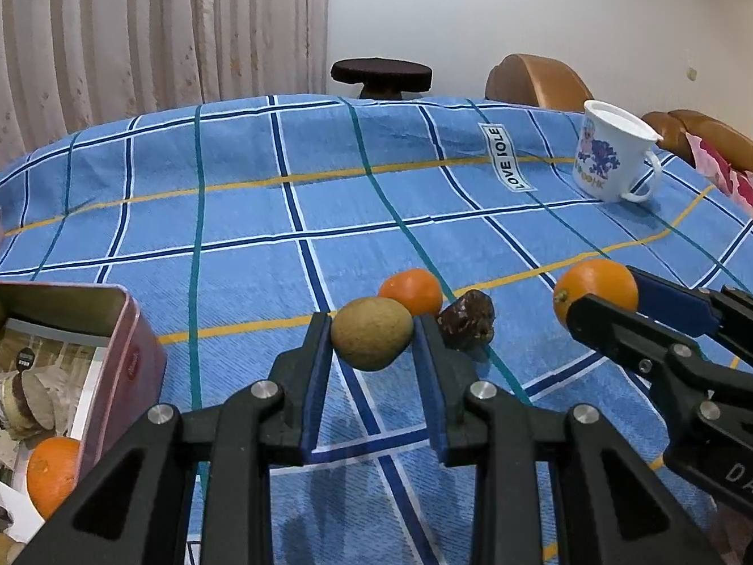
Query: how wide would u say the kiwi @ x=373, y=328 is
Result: My estimate is 2.7cm.
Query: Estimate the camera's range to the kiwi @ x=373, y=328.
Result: The camera is 10.9cm from the kiwi @ x=373, y=328.
